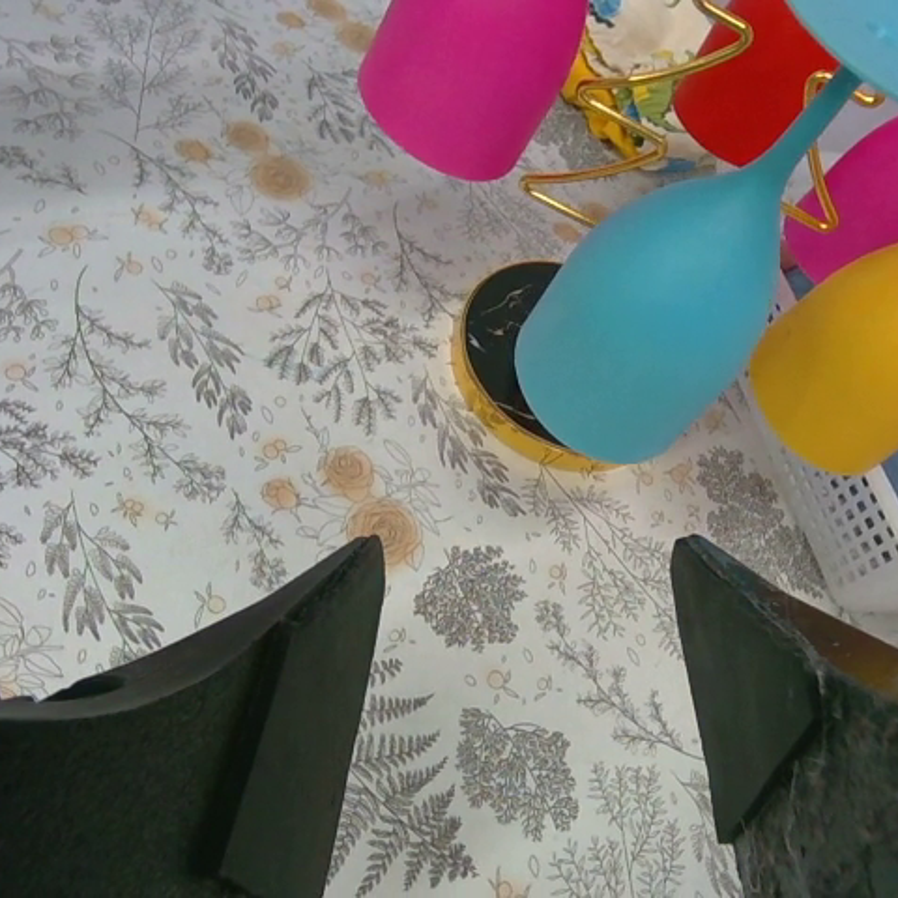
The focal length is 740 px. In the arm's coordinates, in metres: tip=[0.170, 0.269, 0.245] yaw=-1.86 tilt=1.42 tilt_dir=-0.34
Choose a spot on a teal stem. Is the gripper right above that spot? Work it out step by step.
Teal stem: pixel (822, 111)
Going straight down, the gripper lands at: (367, 741)
Offset right in the picture ≈ 0.075 m
Offset up in the picture ≈ 0.131 m
Picture right, in the arm's axes = (cos(yaw), sin(yaw)) = (cos(-1.86), sin(-1.86)) = (-0.285, -0.958)
Picture up, in the arm's axes = (-sin(yaw), cos(yaw)) = (0.958, -0.285)
Move = offset right × picture right + offset up × picture up = 0.075 × (-0.285, -0.958) + 0.131 × (0.958, -0.285) = (0.104, -0.109) m
Goal = tip + move = (0.170, 0.269) + (0.104, -0.109) = (0.274, 0.160) m
Distance to move = √(0.104² + (-0.109)²) = 0.151 m
Lined up (within 0.02 m)? 0.151 ≥ 0.02, so no
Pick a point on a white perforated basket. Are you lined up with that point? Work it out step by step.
White perforated basket: pixel (872, 560)
Going straight down, the gripper lands at: (367, 741)
Offset right in the picture ≈ 0.269 m
Offset up in the picture ≈ 0.104 m
Picture right, in the arm's axes = (cos(yaw), sin(yaw)) = (cos(-1.86), sin(-1.86)) = (-0.285, -0.958)
Picture up, in the arm's axes = (-sin(yaw), cos(yaw)) = (0.958, -0.285)
Move = offset right × picture right + offset up × picture up = 0.269 × (-0.285, -0.958) + 0.104 × (0.958, -0.285) = (0.023, -0.287) m
Goal = tip + move = (0.170, 0.269) + (0.023, -0.287) = (0.193, -0.018) m
Distance to move = √(0.023² + (-0.287)²) = 0.288 m
Lined up (within 0.02 m)? 0.288 ≥ 0.02, so no
